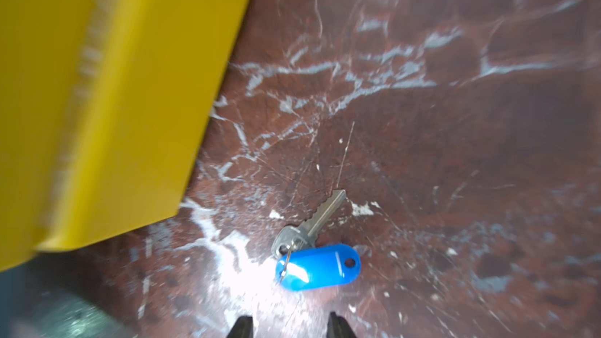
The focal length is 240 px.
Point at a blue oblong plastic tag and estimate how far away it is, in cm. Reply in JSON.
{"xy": [320, 267], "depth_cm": 13.5}
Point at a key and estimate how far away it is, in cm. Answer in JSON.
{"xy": [295, 238], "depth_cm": 14.4}
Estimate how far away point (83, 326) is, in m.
0.170
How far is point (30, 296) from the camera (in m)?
0.174
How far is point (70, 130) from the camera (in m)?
0.072
